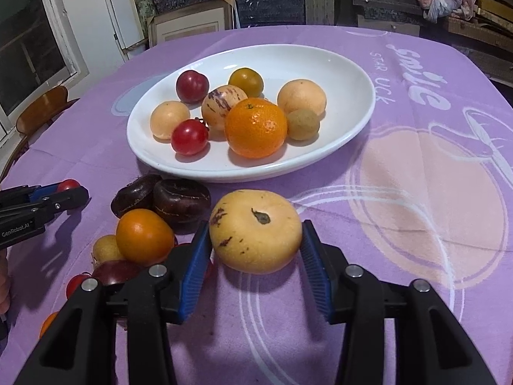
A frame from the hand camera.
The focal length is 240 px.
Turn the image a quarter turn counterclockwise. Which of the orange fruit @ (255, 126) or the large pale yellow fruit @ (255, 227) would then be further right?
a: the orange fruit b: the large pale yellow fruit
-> b: the large pale yellow fruit
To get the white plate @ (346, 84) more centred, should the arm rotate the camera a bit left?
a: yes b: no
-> b: no
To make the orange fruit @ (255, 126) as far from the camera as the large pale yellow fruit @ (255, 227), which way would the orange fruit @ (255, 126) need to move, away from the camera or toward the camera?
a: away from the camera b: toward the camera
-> b: toward the camera
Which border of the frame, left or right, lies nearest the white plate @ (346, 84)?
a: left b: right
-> b: right
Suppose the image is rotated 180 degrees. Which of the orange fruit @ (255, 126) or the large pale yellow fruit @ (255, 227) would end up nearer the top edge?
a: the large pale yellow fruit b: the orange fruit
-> a: the large pale yellow fruit
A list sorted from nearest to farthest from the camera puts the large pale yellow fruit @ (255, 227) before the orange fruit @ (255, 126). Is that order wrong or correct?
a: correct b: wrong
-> a: correct
